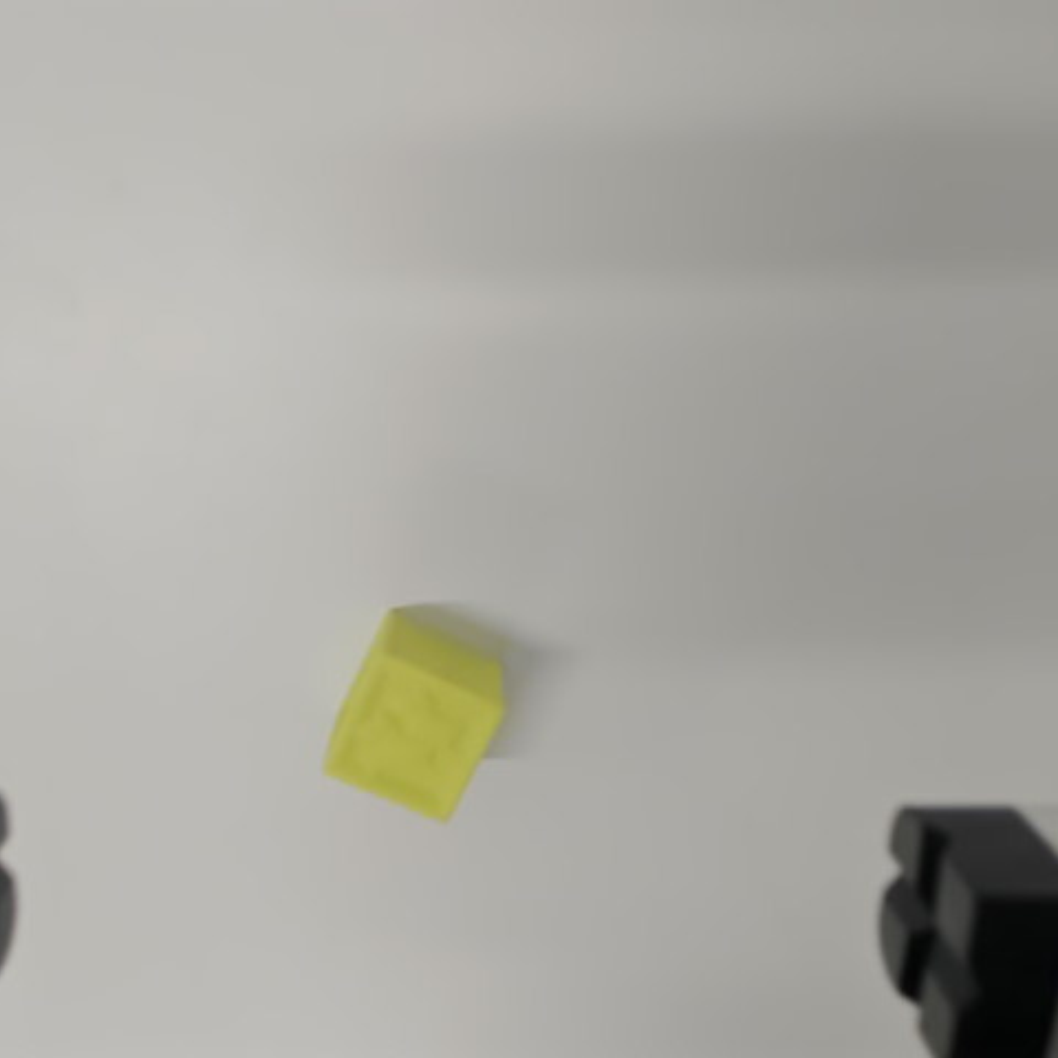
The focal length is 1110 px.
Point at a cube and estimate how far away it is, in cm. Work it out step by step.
Pixel: (417, 717)
Opposite edges: (382, 795), (457, 638)
Size in the image = sqrt((457 - 382)^2 + (795 - 638)^2) = 174 px
Real size: about 7.1 cm
Distance = focal length * real size / size in the image = 1110 * 7.1 / 174 = 45.3 cm
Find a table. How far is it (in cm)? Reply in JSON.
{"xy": [177, 329], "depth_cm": 44.1}
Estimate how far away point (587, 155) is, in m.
0.424
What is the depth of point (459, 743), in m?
0.431
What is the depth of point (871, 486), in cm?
45.4
